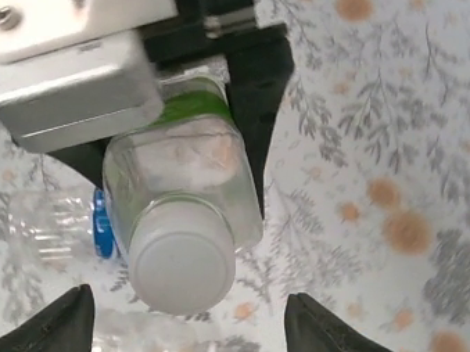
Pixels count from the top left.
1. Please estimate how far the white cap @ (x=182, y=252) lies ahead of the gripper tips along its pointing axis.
About 0.015 metres, forward only.
